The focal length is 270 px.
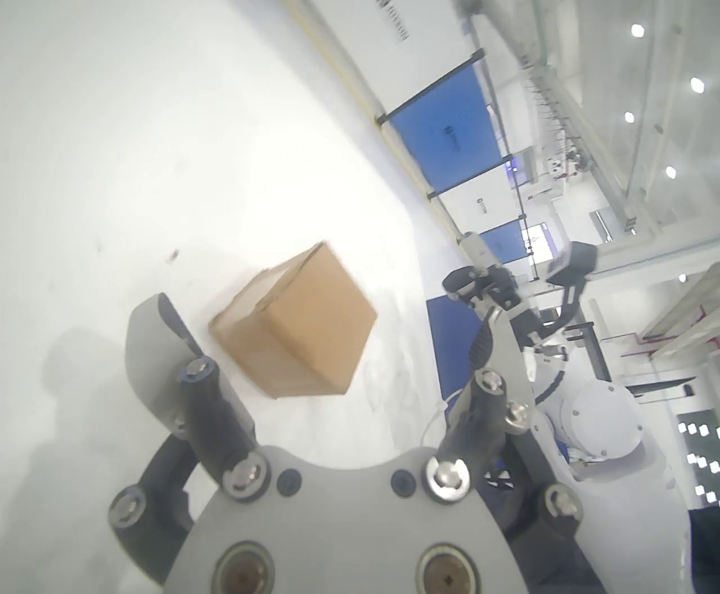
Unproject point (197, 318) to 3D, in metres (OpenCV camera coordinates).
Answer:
(-0.109, 0.015, 0.191)

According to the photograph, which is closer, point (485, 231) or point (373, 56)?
point (373, 56)

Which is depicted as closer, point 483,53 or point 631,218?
point 483,53

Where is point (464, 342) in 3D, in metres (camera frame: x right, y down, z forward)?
(0.275, 0.110, 0.640)

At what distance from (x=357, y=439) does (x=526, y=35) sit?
7.134m

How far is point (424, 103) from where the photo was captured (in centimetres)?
280.7

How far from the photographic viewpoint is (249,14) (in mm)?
1533

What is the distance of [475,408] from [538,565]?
0.123 feet

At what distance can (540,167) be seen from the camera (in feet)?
19.122

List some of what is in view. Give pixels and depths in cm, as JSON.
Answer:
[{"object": "folded cube", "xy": [298, 325], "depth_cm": 16.0}]

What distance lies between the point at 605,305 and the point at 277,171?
8190mm

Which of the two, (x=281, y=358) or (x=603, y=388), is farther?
(x=603, y=388)

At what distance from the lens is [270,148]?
31.6 centimetres

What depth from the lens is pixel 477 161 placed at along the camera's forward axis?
3422 mm

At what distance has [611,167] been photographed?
500.2 centimetres

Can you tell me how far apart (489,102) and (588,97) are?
4.462 m

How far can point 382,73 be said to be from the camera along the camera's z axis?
259.1 cm

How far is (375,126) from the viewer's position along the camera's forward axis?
2.962m
